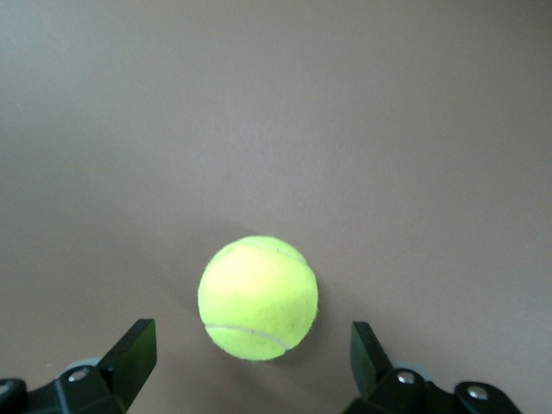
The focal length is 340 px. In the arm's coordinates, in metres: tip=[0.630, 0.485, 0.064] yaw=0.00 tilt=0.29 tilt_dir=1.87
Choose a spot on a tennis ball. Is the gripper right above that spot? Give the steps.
Tennis ball: pixel (257, 292)
Where the gripper would land: (260, 324)
Offset right in the picture ≈ -0.002 m
Offset up in the picture ≈ 0.017 m
Picture right, in the arm's axes = (cos(yaw), sin(yaw)) = (cos(0.00), sin(0.00)) = (1.000, 0.000)
Picture up, in the arm's axes = (-sin(yaw), cos(yaw)) = (0.000, 1.000)
Move = offset right × picture right + offset up × picture up = -0.002 × (1.000, 0.000) + 0.017 × (0.000, 1.000) = (-0.002, 0.017) m
Target = tip + move = (0.630, 0.485) + (-0.002, 0.017) = (0.628, 0.502) m
Length of the move = √((-0.002)² + 0.017²) = 0.017 m
Lined up (within 0.02 m)? 0.017 < 0.02, so yes
